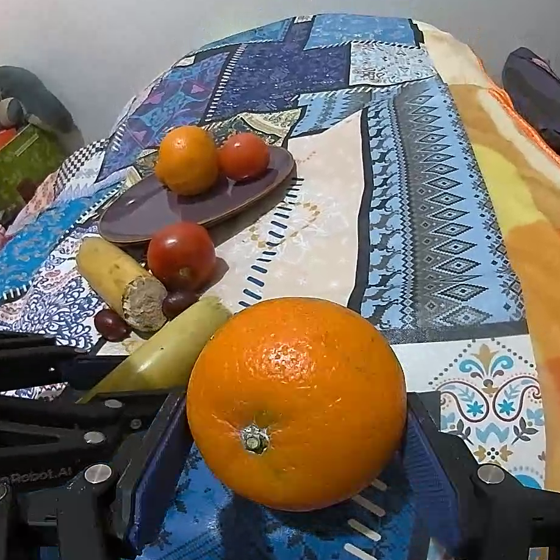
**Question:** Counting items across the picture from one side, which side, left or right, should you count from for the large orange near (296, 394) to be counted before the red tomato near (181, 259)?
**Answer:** Right

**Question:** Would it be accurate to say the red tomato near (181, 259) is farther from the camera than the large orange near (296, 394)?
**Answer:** Yes

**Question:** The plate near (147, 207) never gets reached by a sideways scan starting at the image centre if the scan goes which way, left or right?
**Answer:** Right

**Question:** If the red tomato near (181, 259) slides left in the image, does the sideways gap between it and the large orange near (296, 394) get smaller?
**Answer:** No

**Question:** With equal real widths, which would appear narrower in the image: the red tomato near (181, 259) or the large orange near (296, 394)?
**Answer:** The red tomato

